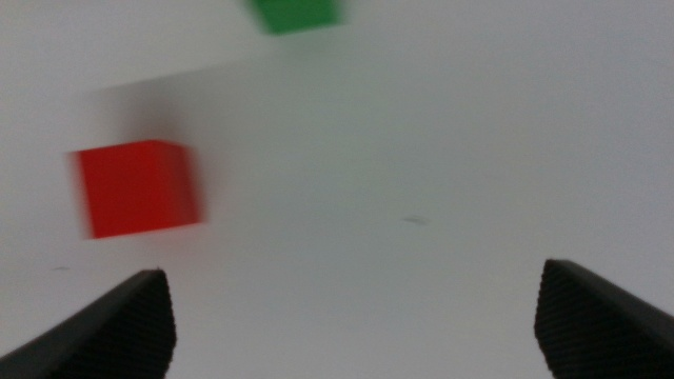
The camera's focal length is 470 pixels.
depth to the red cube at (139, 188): 26cm.
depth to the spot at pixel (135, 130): 31cm.
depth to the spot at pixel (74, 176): 31cm.
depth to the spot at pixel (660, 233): 29cm.
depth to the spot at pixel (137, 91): 31cm.
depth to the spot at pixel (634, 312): 9cm.
